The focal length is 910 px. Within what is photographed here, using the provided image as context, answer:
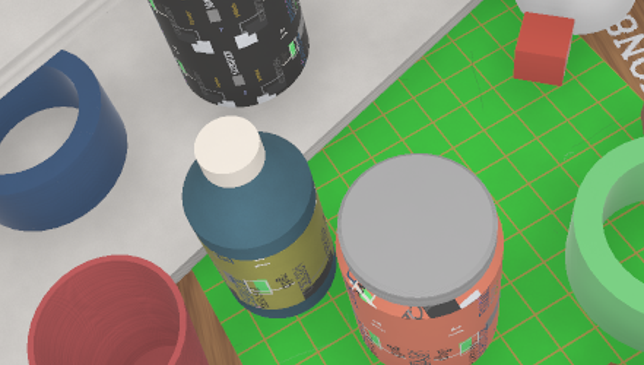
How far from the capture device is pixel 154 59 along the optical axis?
59.2 centimetres

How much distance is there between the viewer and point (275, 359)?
0.497 m

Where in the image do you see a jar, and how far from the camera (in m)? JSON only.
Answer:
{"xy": [234, 9], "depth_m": 0.478}

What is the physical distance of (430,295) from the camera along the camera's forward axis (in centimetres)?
38.2

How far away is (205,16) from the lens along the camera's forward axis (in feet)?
1.570

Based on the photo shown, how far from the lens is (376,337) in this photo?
0.447 metres

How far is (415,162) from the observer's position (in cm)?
41.0

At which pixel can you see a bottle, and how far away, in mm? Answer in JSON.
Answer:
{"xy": [259, 218], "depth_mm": 418}

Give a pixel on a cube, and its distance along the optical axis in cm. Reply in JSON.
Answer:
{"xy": [543, 48], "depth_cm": 53.3}

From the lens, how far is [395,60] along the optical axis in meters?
0.565
